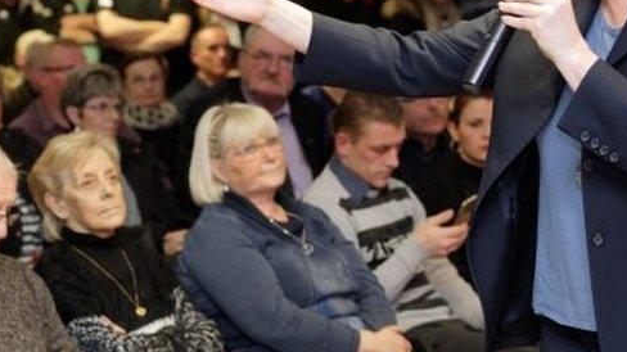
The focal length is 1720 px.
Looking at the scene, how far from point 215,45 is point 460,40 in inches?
150

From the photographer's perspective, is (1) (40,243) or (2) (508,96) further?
(1) (40,243)

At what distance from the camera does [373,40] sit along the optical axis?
7.83 feet

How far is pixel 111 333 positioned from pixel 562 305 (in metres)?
1.75

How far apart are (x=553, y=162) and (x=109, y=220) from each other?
6.33ft

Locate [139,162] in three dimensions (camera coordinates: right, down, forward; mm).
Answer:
(-525, -41, 5161)

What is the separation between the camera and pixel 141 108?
5.95 metres

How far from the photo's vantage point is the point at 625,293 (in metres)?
2.18

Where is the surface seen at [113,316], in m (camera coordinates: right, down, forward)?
(-0.46, 0.32, 3.93)

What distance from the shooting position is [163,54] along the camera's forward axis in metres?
6.91

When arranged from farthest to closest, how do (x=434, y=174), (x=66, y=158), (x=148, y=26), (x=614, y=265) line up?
(x=148, y=26) > (x=434, y=174) > (x=66, y=158) > (x=614, y=265)

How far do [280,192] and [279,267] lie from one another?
430mm

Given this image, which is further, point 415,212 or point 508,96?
point 415,212

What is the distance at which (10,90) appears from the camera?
5.91 meters

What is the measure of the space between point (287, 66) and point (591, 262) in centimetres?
352

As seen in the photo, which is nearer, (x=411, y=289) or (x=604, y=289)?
(x=604, y=289)

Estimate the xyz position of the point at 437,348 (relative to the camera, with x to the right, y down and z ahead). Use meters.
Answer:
(0.32, 0.45, 4.50)

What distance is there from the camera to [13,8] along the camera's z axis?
7793 millimetres

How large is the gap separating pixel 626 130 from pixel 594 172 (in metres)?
0.12

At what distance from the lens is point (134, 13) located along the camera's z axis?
708 cm

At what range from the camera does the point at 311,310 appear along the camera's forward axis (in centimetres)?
418

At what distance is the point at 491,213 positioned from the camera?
7.71 feet

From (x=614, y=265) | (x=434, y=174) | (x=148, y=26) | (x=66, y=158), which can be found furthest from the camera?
(x=148, y=26)
